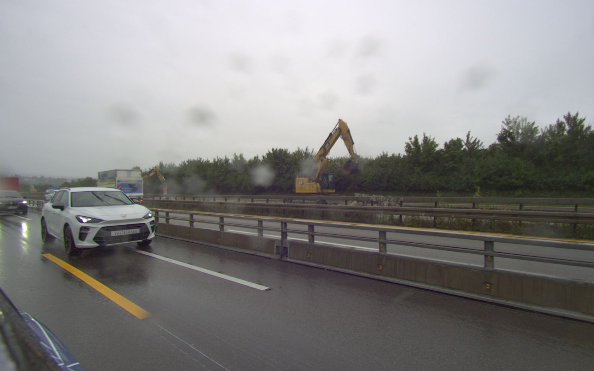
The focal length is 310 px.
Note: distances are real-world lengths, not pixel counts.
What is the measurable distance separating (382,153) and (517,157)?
15535mm

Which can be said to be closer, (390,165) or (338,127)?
(338,127)

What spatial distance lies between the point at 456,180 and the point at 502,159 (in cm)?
476

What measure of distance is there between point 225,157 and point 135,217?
5401cm

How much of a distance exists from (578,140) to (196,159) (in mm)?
62327

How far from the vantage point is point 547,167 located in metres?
29.6

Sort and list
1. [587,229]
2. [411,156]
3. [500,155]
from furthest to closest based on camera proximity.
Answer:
[411,156]
[500,155]
[587,229]

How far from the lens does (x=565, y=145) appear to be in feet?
96.1

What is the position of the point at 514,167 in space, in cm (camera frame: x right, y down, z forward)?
(2198, -164, 3055)

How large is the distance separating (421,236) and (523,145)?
29847 mm

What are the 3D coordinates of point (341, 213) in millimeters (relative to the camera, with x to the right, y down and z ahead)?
(2338, 1345, 14791)

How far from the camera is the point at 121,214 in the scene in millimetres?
8028

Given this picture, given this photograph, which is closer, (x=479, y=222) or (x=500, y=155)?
(x=479, y=222)

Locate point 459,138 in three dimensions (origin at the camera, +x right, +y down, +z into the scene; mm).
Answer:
(19357, -5181, 35733)

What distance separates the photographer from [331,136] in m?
30.7

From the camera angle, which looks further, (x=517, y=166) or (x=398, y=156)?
(x=398, y=156)

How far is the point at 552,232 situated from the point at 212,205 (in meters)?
17.8

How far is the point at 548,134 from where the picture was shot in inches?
1206

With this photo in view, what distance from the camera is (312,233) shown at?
33.7 feet

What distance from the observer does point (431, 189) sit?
118ft

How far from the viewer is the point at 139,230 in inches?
334

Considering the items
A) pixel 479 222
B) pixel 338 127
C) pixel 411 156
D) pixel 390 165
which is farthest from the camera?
pixel 390 165

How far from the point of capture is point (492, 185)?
32.2 meters
